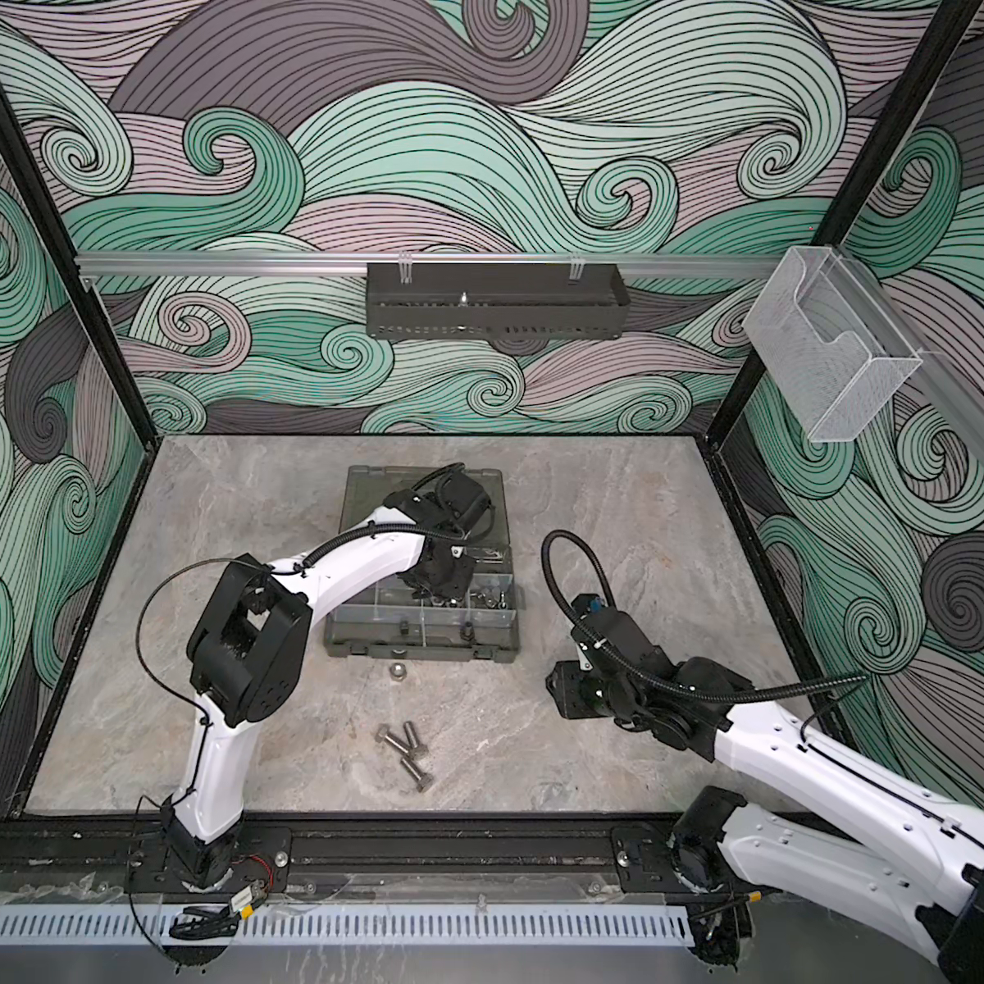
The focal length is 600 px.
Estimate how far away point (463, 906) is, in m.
0.72
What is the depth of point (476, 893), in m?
0.73
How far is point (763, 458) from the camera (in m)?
1.12
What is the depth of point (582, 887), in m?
0.73
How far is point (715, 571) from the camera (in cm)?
102.9
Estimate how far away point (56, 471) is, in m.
0.96
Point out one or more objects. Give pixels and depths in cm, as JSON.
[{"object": "white slotted cable duct", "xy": [264, 924], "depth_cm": 71.3}, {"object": "black base rail", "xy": [8, 848], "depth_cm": 76.9}]
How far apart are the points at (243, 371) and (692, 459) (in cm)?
90.9
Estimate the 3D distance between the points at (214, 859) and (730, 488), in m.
1.12
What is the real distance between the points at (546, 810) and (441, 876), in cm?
16.2
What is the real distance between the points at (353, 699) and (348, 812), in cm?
14.8
